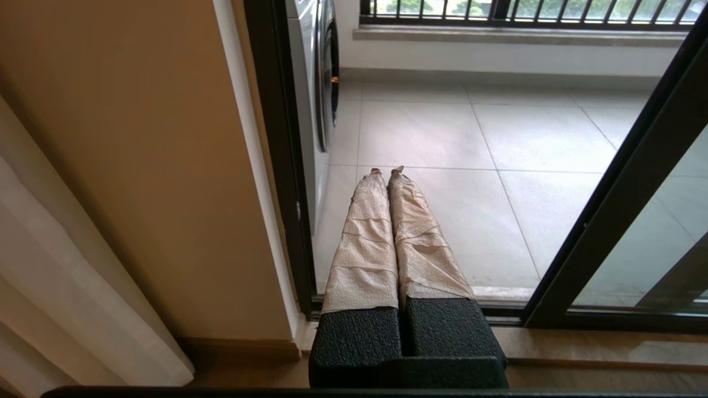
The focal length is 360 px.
Q1. At which pixel can you see a curtain, and how far away, in m?
A1. (65, 276), 0.7 m

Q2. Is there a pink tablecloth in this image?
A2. no

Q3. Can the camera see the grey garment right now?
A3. no

